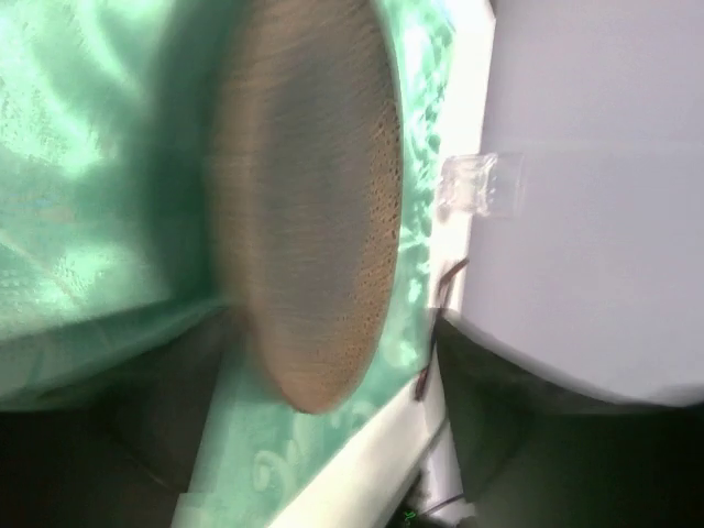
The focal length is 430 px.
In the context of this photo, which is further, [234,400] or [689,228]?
[689,228]

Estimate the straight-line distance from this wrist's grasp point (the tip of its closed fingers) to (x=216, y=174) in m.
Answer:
0.089

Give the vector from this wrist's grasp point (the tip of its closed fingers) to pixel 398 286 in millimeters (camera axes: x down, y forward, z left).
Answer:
(2, 294, -62)

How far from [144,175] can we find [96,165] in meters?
0.020

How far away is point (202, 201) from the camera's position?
19.3 cm

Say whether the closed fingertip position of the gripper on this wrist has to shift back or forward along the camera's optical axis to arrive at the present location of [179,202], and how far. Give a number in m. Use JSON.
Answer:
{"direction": "forward", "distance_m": 0.032}

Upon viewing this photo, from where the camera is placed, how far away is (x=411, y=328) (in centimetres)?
50.5

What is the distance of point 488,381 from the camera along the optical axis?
83mm

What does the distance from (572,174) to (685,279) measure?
0.228 metres

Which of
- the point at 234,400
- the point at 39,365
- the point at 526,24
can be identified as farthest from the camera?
the point at 526,24

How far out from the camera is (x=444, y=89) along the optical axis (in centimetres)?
49.1

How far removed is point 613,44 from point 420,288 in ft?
1.609

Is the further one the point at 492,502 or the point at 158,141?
the point at 158,141

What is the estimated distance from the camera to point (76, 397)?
0.234 feet

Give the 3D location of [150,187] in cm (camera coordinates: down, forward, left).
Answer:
(-3.1, 16.7, 7.5)

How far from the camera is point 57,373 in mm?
146

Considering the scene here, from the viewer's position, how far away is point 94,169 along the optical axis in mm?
147

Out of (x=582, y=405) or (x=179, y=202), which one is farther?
(x=179, y=202)

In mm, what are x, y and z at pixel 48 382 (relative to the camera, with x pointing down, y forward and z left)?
(38, 143, 99)

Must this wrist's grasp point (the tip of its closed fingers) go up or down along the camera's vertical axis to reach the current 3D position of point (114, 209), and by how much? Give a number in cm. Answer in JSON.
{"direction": "up", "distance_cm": 3.8}

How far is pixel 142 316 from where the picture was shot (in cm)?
17.3

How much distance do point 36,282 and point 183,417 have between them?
0.247 feet

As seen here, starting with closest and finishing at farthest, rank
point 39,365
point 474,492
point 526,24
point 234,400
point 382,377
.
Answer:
point 474,492 < point 39,365 < point 234,400 < point 382,377 < point 526,24

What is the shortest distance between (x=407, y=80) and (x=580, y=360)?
577 millimetres

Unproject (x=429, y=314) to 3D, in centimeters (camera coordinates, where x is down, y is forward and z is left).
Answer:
(6.1, 57.1, -11.4)

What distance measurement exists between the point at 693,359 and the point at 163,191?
789 mm

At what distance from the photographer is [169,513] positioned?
96mm
